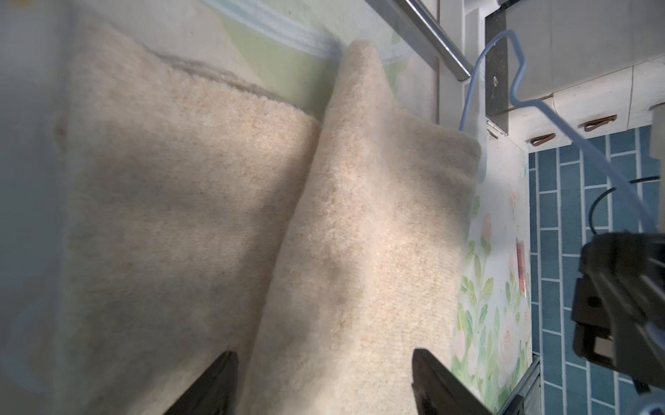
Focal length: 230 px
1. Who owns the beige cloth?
Can't tell from the photo.
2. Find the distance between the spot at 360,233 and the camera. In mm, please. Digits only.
128
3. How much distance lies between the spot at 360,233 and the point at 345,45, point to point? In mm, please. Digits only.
149
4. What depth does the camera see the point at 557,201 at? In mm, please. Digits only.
606
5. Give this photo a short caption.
Beige cloth beneath a gripper
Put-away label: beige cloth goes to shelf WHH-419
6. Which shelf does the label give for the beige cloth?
The label gives shelf WHH-419.
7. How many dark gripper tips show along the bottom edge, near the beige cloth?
Two.
